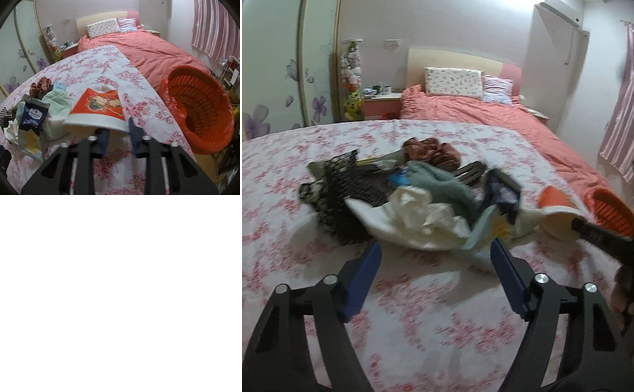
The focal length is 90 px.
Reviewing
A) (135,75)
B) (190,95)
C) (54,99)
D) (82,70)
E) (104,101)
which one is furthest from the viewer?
(190,95)

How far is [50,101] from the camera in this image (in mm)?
138

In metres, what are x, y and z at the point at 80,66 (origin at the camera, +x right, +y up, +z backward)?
(-0.130, 0.103, -0.269)

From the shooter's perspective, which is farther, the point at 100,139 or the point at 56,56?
the point at 56,56

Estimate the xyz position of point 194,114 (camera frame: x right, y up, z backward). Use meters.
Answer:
(0.334, -0.078, -0.317)

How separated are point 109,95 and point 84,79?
0.124 metres

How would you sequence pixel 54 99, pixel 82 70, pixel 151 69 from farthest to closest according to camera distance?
pixel 151 69
pixel 82 70
pixel 54 99

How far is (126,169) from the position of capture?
3.58 inches

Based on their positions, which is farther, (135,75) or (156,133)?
(135,75)

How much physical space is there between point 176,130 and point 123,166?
0.301 feet

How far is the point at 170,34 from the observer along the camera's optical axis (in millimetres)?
2062

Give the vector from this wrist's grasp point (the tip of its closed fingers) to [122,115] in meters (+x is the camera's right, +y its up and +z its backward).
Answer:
(0.002, 0.015, 0.017)

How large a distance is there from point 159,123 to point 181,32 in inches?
114.28

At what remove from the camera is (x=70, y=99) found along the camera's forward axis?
17.8 centimetres

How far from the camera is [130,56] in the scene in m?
0.825

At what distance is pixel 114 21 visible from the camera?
4.850 ft

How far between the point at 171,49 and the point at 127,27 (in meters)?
1.249

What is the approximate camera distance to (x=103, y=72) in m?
0.228

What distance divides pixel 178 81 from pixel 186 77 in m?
0.038

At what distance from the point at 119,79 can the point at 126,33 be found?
1784 mm

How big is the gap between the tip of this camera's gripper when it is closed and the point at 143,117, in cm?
3.7

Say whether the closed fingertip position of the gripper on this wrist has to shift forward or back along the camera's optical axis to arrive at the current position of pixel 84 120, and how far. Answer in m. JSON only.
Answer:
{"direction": "back", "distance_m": 0.037}

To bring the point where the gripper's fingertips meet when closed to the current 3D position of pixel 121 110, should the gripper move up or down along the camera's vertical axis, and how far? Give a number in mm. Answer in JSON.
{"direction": "up", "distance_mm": 20}

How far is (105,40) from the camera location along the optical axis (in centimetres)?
131.0

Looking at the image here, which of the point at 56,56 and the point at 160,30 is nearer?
the point at 56,56

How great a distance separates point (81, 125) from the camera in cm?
9.0

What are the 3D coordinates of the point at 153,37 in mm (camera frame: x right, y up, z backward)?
(552, 1009, -1255)
